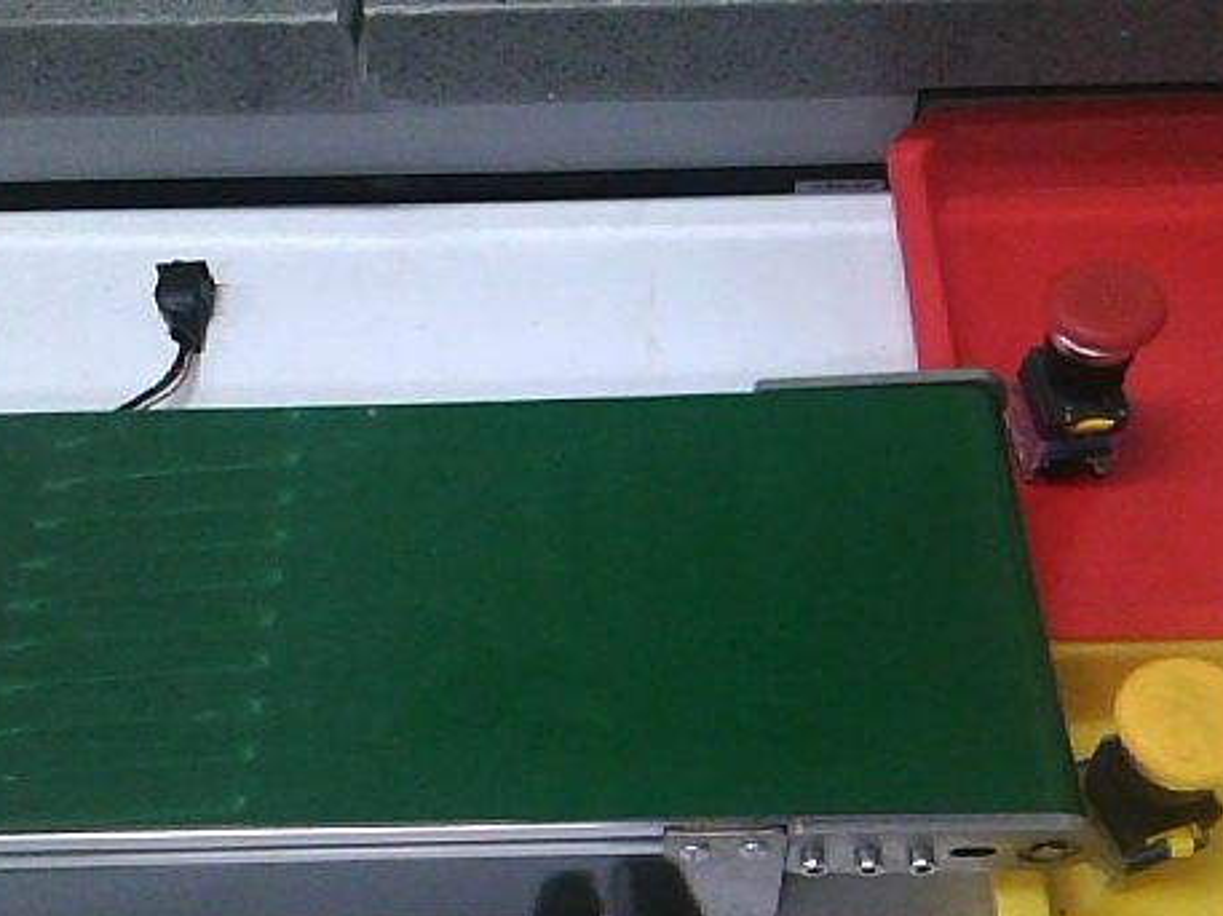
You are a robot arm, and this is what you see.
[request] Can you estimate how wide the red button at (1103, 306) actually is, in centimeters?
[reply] 3.7
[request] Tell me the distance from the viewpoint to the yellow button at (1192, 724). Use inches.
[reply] 13.6
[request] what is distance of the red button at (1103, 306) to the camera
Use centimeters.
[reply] 42.4
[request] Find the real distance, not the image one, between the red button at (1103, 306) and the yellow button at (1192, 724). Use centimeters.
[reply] 15.0
